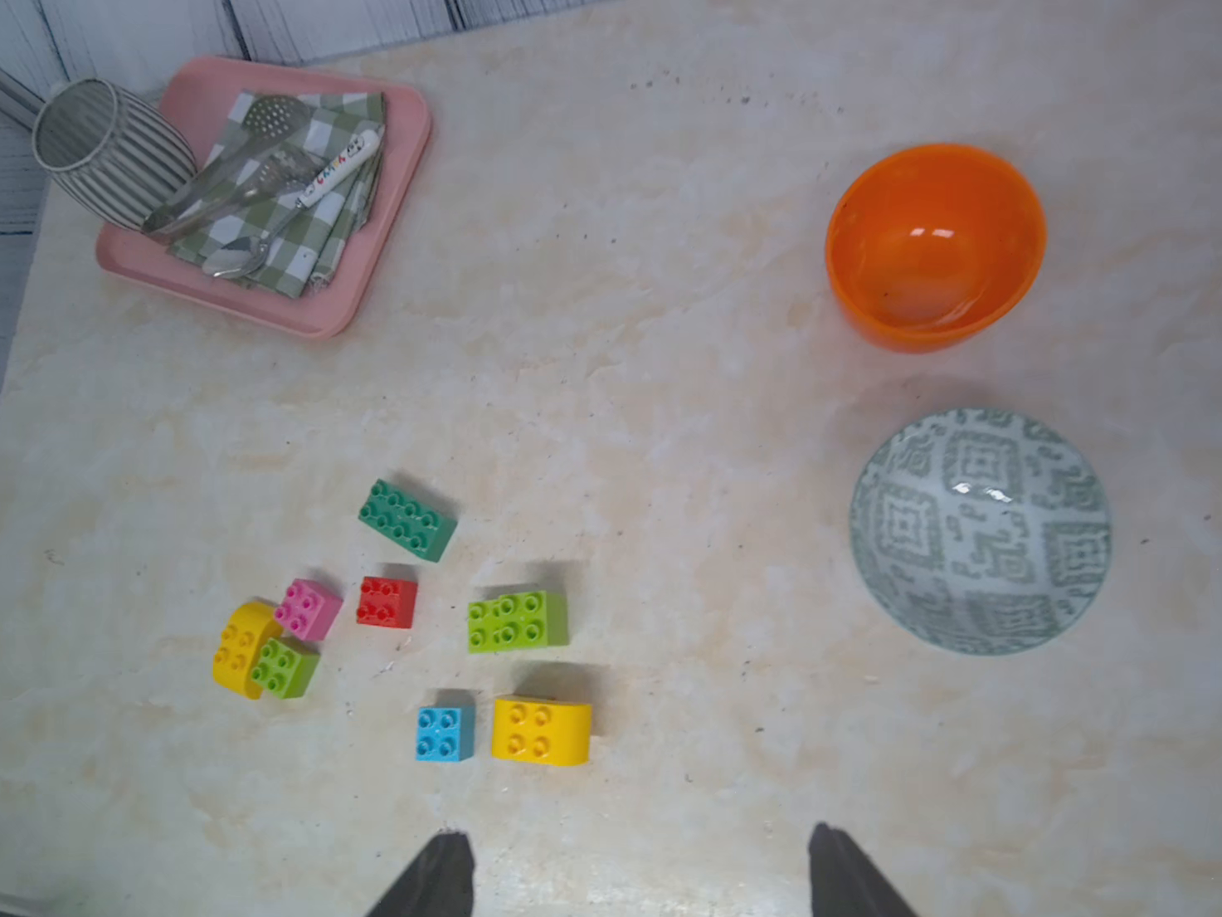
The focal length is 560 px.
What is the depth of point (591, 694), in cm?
35.9
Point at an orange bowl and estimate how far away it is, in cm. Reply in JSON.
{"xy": [937, 223], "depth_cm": 32.6}
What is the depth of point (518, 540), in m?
0.386
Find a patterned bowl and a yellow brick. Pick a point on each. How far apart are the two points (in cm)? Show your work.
Patterned bowl: pixel (981, 524), depth ≈ 30.6 cm
Yellow brick: pixel (539, 729), depth ≈ 32.5 cm
Gap across the image ≈ 26.9 cm
Depth gap = 32.5 - 30.6 = 1.9 cm
Total distance = √(gap across the image² + depth gap²) = √(26.9² + 1.9²) = 27.0 cm
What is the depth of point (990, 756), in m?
0.302
